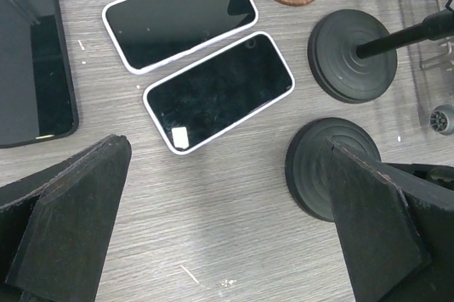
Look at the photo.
What lateral direction should the gripper take to approach the black phone?
Left
Is 28cm forward too far, in the sense that the gripper's fingertips would go past the black phone? Answer yes or no.
Yes
